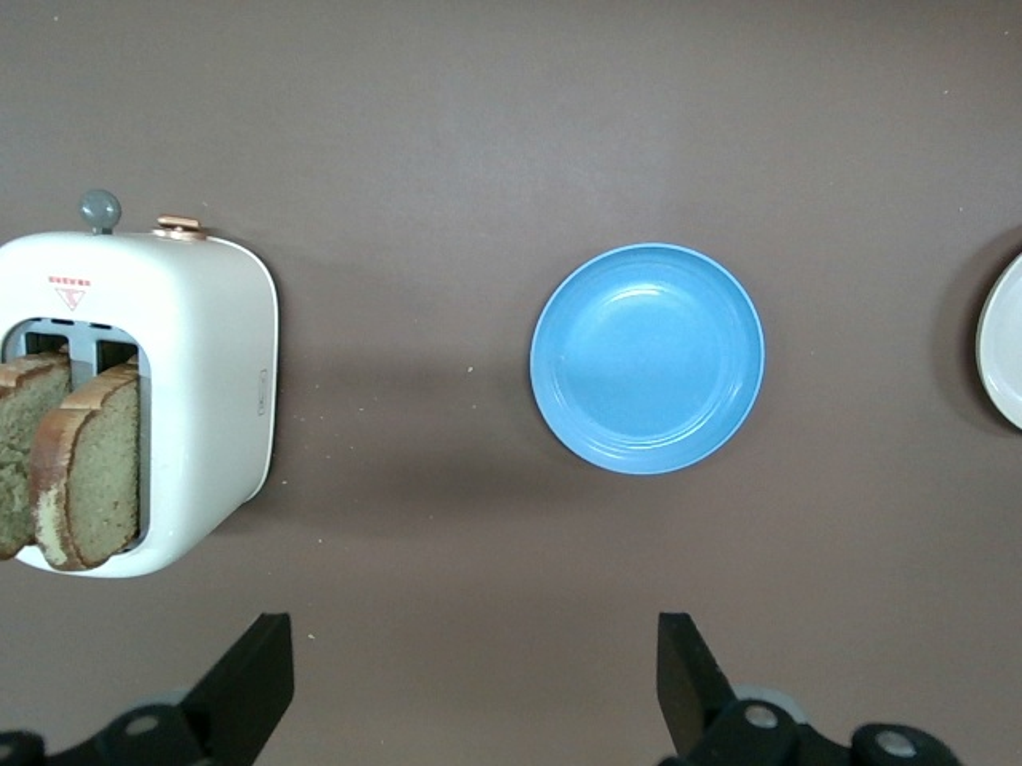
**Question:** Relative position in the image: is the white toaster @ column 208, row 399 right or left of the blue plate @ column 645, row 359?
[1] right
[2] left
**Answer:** [2]

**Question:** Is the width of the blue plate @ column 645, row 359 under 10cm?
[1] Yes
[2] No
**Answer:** [2]

